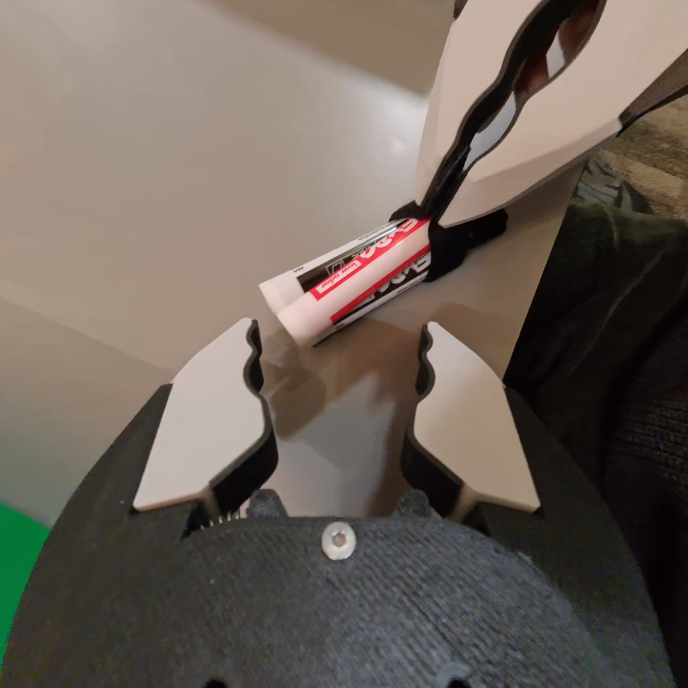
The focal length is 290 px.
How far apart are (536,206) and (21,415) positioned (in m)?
0.30

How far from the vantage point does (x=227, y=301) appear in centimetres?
16.1

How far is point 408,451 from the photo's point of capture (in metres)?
0.07

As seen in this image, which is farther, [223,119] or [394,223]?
[223,119]

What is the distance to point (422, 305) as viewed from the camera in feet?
0.52

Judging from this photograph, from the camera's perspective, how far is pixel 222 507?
65 mm

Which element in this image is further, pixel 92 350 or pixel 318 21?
pixel 318 21

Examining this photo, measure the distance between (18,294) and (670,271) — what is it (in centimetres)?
42.9

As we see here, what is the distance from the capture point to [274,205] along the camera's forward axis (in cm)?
17.0

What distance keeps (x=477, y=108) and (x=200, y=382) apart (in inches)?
5.12

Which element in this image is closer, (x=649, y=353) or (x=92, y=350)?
(x=92, y=350)

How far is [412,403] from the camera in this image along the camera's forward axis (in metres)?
0.15

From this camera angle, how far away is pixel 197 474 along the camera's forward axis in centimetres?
6.4

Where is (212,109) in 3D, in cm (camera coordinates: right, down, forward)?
(-8.2, -14.6, 18.0)

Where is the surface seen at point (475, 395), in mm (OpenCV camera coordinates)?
(39, 15, 86)

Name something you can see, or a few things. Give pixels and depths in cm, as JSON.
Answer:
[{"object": "strap", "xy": [447, 257], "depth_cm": 14.3}, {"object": "markers", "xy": [353, 275], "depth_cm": 12.5}]

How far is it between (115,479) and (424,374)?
0.09m

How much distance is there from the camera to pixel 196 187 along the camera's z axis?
0.564 feet
